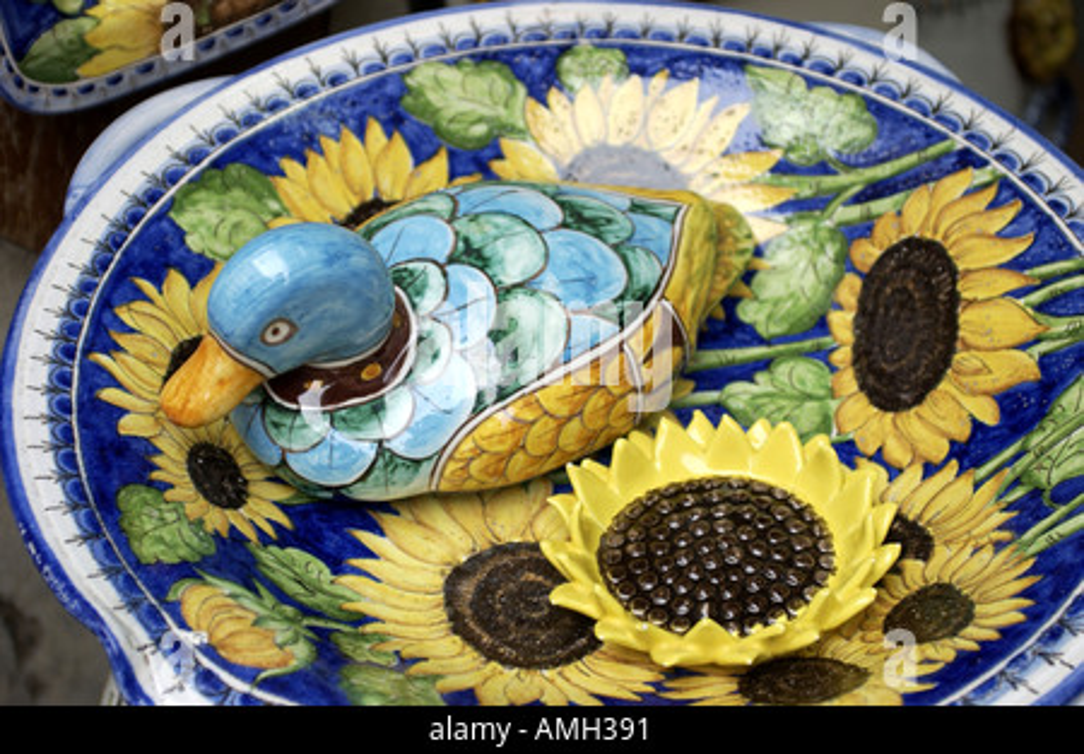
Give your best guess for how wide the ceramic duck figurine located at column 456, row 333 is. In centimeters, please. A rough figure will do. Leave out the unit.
11
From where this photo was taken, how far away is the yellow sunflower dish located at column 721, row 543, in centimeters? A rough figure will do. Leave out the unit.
76
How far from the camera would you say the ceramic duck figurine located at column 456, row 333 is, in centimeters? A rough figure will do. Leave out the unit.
76
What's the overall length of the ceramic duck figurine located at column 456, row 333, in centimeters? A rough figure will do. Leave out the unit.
23
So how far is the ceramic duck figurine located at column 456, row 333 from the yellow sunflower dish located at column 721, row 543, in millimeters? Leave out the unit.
129
